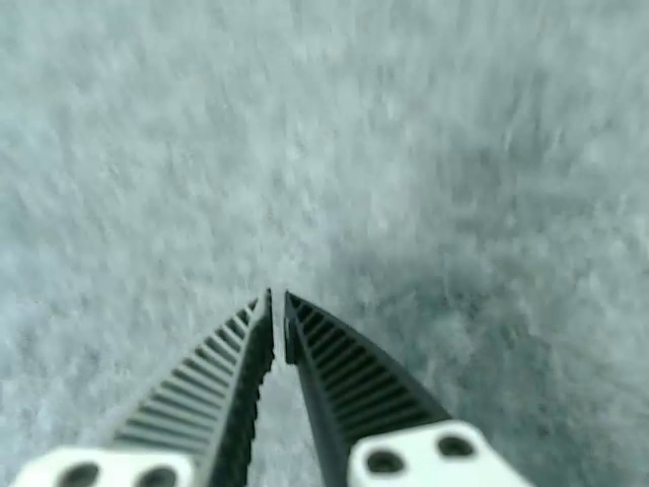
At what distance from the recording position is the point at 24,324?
0.596ft

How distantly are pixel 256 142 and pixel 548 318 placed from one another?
0.130m

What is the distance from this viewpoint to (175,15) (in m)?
0.204

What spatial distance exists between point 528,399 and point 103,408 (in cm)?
15.3

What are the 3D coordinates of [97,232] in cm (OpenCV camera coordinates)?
(-9.1, -0.6, 18.7)

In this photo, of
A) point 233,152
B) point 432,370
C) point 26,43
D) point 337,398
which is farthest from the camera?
point 26,43

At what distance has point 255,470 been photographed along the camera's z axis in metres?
0.161

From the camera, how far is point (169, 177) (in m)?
0.189

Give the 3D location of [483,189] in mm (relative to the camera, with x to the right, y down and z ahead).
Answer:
(61, -22, 175)

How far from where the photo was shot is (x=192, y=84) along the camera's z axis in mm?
196

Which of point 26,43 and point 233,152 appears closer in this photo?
point 233,152

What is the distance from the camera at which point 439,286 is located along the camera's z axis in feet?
0.555

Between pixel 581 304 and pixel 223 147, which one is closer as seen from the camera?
pixel 581 304

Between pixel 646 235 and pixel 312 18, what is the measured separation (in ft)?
0.515

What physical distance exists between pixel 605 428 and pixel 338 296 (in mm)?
100

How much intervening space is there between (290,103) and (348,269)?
0.242 feet

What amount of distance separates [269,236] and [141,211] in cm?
5.4

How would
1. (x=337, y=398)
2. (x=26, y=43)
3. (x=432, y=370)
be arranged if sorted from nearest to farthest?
(x=337, y=398), (x=432, y=370), (x=26, y=43)

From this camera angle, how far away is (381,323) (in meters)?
0.168

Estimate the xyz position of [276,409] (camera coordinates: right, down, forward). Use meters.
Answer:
(-0.017, 0.059, 0.165)

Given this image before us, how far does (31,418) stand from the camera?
0.173m

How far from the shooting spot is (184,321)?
0.176m

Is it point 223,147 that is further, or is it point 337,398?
point 223,147
